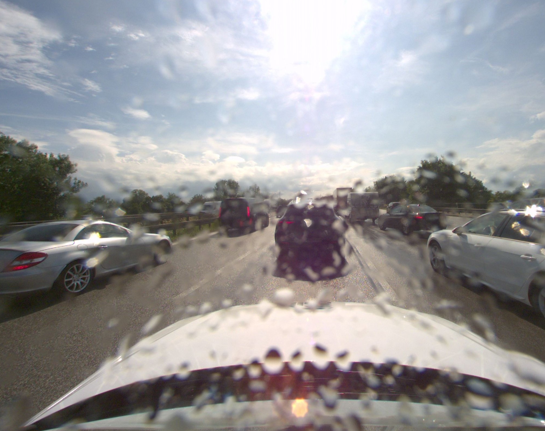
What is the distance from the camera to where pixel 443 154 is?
3879 centimetres

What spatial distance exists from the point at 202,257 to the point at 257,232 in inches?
268

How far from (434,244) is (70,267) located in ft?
23.1

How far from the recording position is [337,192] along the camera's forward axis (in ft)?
138

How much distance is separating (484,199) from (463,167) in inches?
232

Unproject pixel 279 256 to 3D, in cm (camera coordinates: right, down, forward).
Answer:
(21, 98, 647)

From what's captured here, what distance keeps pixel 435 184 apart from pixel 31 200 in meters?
52.7

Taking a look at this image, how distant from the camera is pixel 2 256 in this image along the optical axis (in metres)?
4.35

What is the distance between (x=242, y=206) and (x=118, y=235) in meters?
8.73

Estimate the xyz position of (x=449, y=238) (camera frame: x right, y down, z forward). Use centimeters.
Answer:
(353, 45, 482)

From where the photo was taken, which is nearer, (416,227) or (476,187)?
(416,227)

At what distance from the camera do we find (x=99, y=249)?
5.58 m

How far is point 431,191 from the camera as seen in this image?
41.4m

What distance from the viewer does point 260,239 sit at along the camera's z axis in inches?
457

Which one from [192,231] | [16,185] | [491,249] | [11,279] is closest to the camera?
[491,249]

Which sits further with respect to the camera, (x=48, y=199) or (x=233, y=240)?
(x=48, y=199)

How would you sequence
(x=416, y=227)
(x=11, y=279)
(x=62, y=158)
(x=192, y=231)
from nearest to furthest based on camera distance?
1. (x=11, y=279)
2. (x=416, y=227)
3. (x=192, y=231)
4. (x=62, y=158)

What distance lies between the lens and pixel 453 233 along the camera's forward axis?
4.81 metres

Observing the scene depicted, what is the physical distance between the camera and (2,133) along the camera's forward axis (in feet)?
94.8

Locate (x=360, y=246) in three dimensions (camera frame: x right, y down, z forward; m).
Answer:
(3.14, 1.06, 9.02)

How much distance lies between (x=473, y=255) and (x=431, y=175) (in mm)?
41426

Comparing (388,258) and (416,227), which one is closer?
(388,258)

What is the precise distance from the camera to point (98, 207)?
76.1 metres
